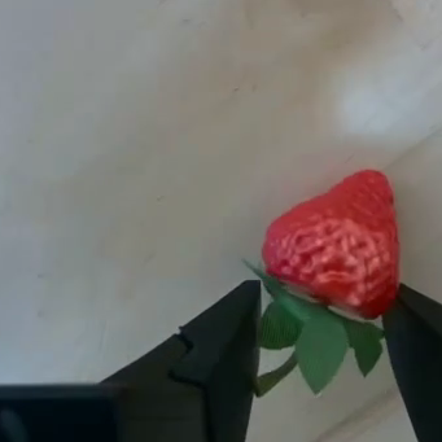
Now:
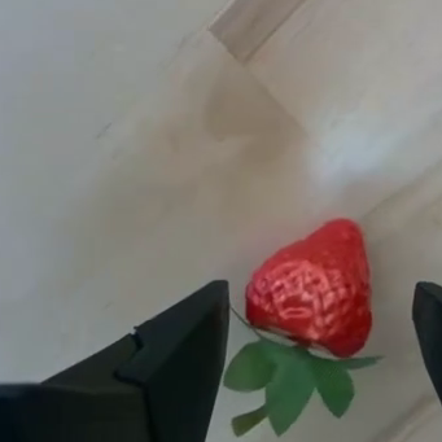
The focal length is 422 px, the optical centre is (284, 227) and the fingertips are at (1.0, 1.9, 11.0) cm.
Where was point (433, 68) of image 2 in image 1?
out of view
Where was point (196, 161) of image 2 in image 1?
[272, 41]
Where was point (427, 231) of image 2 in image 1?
out of view
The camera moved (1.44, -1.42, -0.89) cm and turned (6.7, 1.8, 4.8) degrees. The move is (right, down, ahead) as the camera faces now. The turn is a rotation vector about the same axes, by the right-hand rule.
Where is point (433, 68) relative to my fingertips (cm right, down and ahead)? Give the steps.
In image 1: out of view, so can't triangulate
Depth by eye ≈ 11.2 cm
Right of the camera = (x - centre x) · depth / focal length = (433 - 284) · 11.2 / 422 = 4.0 cm
Down from the camera = (y - centre y) · depth / focal length = (68 - 227) · 11.2 / 422 = -4.2 cm
From the fingertips = (right, down, depth) - fingertips = (4.0, -4.2, 11.2) - (1.0, 1.9, 11.0) = (3.0, -6.1, 0.2) cm
If I closed now, would that point be between the fingertips? no
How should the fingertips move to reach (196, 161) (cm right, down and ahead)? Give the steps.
In image 1: (272, 41)
Lens distortion: small
Without the rotation = (272, 41) rotated by (-6.7, -1.8, -4.8) degrees = (247, 99)
Disparity in y = 99 - 161 = -62 px
Pixels from centre = 99 - 227 = -128 px
Depth = (focal length · move down - pixels from centre · move ahead) / disparity = (422 · (-1.42) - (-128) · (-0.89)) / (-62) = (-599.24 - 113.92) / (-62) = -713.16 / (-62) = 11.5 cm
Right of the camera = (x - centre x) · depth / focal length = (196 - 284) · 11.5 / 422 = -2.4 cm
Down from the camera = (y - centre y) · depth / focal length = (161 - 227) · 11.5 / 422 = -1.8 cm
From the fingertips = (right, down, depth) - fingertips = (-2.4, -1.8, 11.5) - (1.0, 1.9, 11.0) = (-3.4, -3.7, 0.5) cm
If I closed now, would that point be between the fingertips? no
